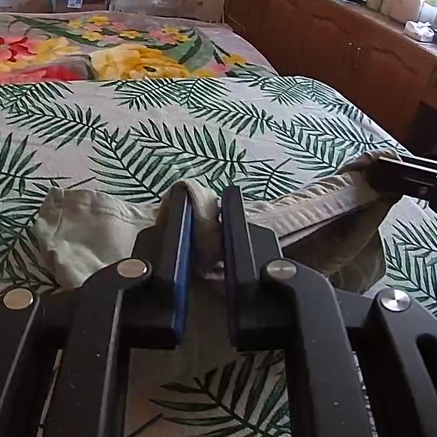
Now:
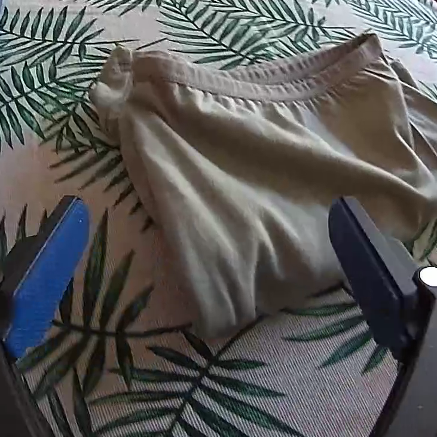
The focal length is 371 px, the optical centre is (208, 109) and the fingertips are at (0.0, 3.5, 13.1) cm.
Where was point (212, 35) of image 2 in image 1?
[135, 175]
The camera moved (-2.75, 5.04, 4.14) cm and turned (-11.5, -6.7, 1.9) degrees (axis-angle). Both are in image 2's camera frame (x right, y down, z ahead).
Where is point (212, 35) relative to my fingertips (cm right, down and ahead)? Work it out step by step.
Same point in image 1: (135, 175)
Lens distortion: small
Without the rotation = (135, 175) rotated by (11.5, 6.7, -1.9) degrees = (181, 101)
Disparity in y = 101 - 35 = 66 px
Pixels from centre = 101 - 109 = -8 px
Depth = (focal length · move down - pixels from centre · move ahead) / disparity = (371 · 5.04 - (-8) · 4.14) / 66 = (1869.84 - (-33.12)) / 66 = 1902.96 / 66 = 28.8 cm
Right of the camera = (x - centre x) · depth / focal length = (212 - 208) · 28.8 / 371 = 0.3 cm
Down from the camera = (y - centre y) · depth / focal length = (35 - 109) · 28.8 / 371 = -5.7 cm
Offset = (right, down, depth) - fingertips = (0.3, -5.7, 28.8) - (0.0, 3.5, 13.1) = (0.3, -9.2, 15.7) cm
Between the fingers? no
